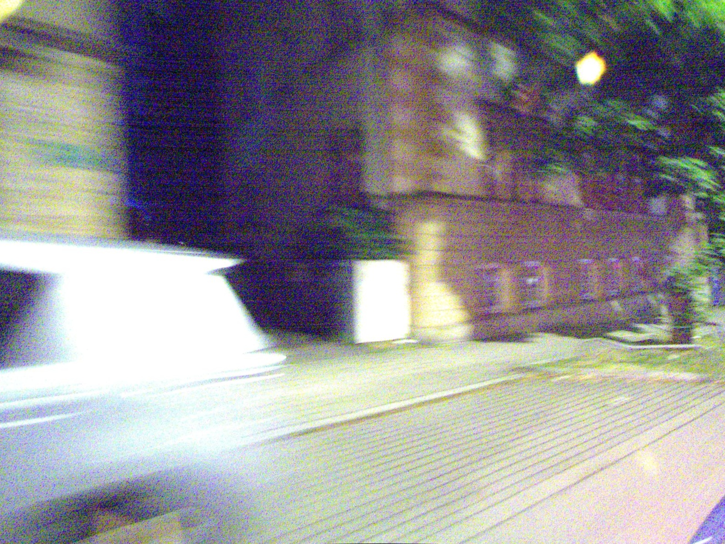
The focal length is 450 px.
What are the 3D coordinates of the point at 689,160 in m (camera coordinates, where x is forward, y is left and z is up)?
(6.68, -5.04, 1.64)

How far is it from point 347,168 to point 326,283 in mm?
2777

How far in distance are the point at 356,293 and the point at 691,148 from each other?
6.01 meters

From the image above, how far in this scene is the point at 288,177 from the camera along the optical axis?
1210 cm

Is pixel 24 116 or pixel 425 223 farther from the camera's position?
pixel 425 223

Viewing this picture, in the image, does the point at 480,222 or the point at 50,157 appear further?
the point at 480,222

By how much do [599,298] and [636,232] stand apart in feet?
9.56

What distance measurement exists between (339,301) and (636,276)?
9.83 m

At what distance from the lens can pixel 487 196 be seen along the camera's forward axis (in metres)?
8.81

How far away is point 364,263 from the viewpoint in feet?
25.8

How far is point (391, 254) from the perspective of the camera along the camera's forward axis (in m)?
7.62

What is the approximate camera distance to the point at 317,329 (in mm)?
8910

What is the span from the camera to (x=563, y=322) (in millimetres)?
10525

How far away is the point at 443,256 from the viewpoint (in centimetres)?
823

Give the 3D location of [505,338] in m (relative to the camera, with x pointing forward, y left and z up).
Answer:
(8.66, -2.78, -1.25)

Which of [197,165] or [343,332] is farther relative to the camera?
[197,165]

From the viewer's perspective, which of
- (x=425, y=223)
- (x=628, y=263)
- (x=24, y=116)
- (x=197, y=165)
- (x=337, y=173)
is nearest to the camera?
(x=24, y=116)

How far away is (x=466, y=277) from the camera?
8628 mm

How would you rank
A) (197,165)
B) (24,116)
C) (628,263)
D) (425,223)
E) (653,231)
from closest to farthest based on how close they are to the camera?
(24,116) → (425,223) → (628,263) → (653,231) → (197,165)

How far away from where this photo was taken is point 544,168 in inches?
267

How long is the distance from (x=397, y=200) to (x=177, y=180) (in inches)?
772

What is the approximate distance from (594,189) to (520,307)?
4.47m

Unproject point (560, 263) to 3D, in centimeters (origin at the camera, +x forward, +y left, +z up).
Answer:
(1053, -473, 21)
